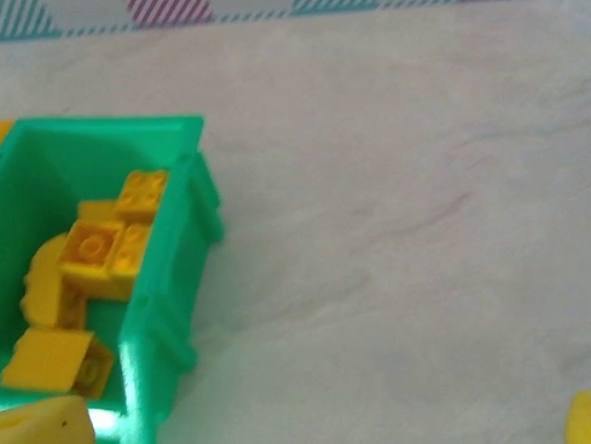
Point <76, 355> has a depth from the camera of 10 in.
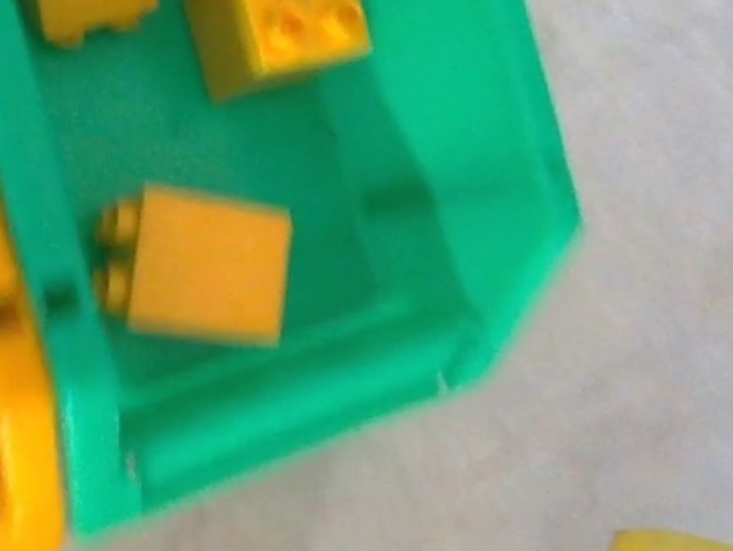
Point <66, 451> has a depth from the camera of 6 in.
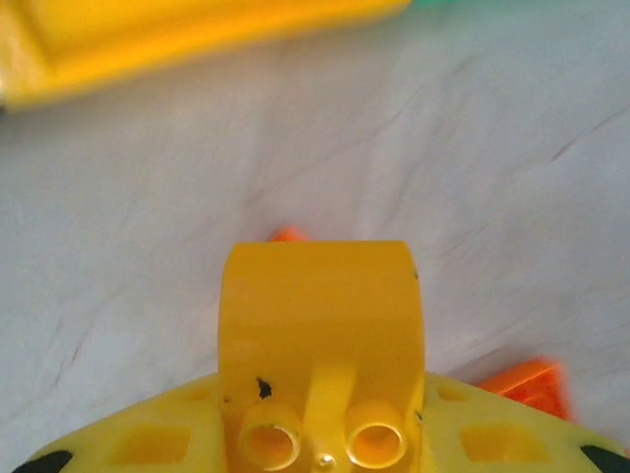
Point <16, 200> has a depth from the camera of 6 in.
